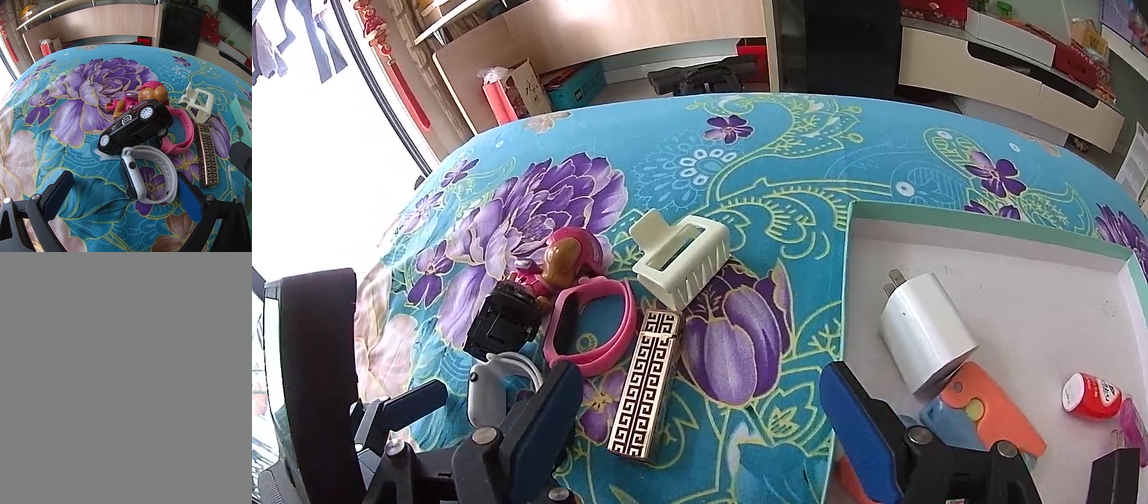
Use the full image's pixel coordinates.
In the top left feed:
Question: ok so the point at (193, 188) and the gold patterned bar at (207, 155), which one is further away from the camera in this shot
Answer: the gold patterned bar at (207, 155)

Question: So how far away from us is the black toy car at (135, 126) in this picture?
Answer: 3.8 inches

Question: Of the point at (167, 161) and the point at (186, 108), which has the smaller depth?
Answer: the point at (167, 161)

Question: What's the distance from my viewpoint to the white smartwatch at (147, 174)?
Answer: 4.4 inches

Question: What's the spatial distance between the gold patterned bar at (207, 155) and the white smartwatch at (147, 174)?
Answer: 2.9 inches

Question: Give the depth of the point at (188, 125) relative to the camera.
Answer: 5.3 inches

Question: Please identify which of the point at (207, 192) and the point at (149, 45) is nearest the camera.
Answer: the point at (207, 192)

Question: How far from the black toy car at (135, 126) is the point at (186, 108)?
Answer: 4.4 inches

